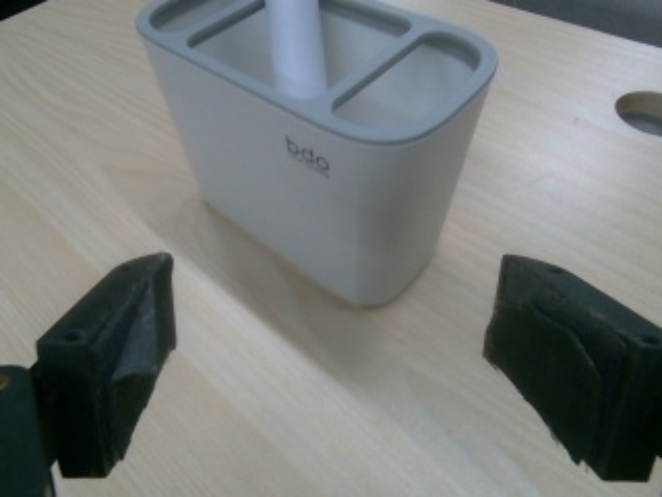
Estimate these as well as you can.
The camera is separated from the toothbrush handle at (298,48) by 202 mm.
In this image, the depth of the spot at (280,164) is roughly 181 mm.
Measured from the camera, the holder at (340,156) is 152 mm away.
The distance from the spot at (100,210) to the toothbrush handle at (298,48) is 164 mm.
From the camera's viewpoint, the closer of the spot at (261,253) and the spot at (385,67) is the spot at (385,67).
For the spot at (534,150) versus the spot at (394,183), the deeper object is the spot at (534,150).
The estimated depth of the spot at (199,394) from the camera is 207 mm.
